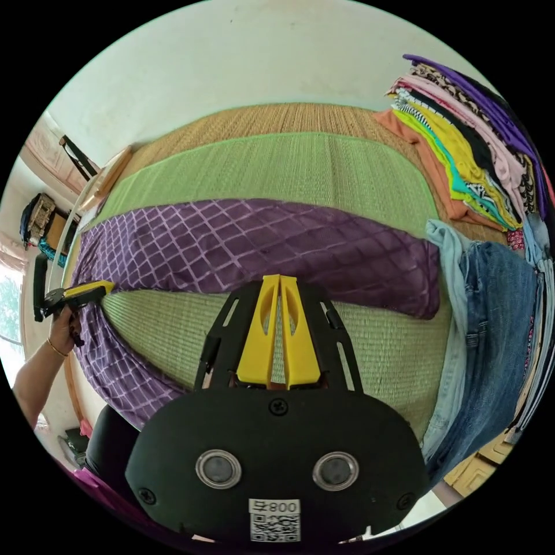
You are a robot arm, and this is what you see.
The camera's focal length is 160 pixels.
farther target (pixel (414, 263), pixel (163, 320))	Pixel (163, 320)
more distant of pixel (154, 322) / pixel (141, 226)	Pixel (141, 226)
distance camera to pixel (328, 139)	0.26 metres
pixel (272, 416)/pixel (285, 180) closer to camera	Pixel (272, 416)
pixel (154, 322) ↔ pixel (272, 416) distance	0.26 metres
